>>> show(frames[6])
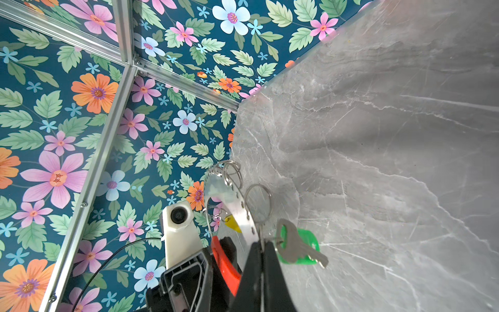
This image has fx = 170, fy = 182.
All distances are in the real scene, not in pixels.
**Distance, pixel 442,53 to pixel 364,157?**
0.148 metres

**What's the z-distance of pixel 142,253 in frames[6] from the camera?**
0.568 metres

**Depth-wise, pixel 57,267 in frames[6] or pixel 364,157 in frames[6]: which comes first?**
Pixel 364,157 in frames[6]

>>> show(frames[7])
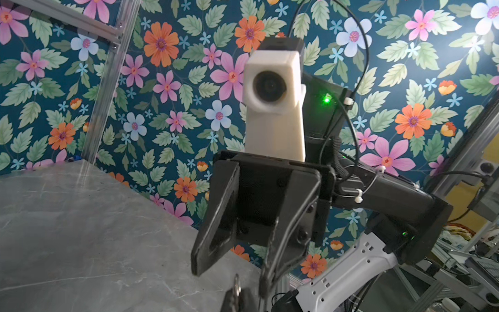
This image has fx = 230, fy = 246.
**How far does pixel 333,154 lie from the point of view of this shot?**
0.265 metres

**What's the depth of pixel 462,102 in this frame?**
0.634 metres

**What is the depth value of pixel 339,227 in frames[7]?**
0.737 metres

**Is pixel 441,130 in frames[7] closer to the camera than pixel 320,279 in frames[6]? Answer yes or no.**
No

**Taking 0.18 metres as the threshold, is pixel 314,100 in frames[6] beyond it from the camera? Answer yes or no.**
Yes

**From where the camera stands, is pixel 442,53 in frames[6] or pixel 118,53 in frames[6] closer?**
Pixel 442,53 in frames[6]

